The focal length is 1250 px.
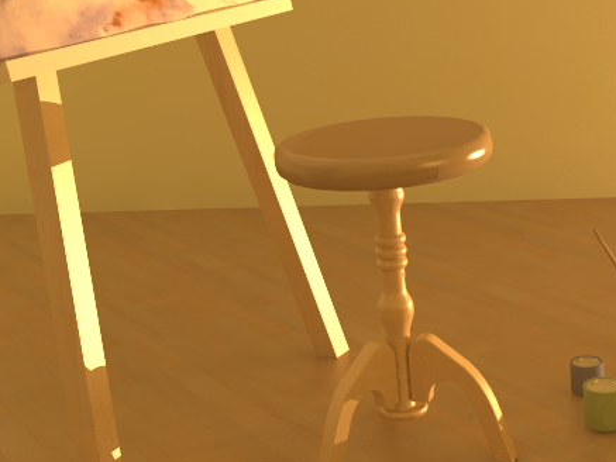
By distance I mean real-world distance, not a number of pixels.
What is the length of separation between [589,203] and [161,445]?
1.75 meters

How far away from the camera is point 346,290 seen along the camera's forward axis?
3.01 meters

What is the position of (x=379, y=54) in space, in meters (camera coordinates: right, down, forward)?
(0.21, -0.52, 3.65)

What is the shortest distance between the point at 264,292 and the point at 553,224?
853 millimetres

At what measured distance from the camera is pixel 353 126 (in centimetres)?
211

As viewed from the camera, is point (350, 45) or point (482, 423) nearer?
point (482, 423)

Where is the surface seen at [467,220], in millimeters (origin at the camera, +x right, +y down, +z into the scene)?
(448, -30, 3506)

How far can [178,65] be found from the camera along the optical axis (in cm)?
382

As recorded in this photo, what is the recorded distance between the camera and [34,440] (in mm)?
2333

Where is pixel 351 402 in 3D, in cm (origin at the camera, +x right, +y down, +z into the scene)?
(7, 28, 201)

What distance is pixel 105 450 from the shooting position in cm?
198

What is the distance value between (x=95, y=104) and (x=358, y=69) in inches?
33.7

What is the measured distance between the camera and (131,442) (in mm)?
2277

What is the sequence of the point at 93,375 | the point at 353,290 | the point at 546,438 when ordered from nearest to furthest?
the point at 93,375 < the point at 546,438 < the point at 353,290

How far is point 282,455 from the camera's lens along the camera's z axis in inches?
85.2

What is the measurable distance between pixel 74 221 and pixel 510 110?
1902mm

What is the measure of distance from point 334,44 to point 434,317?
1.19m

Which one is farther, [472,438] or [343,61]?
[343,61]

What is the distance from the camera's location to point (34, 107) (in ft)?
6.43

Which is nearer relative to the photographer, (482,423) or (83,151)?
(482,423)

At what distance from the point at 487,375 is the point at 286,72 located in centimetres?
158

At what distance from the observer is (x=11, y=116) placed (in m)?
4.01

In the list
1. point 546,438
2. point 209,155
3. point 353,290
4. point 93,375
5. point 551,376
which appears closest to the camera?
point 93,375
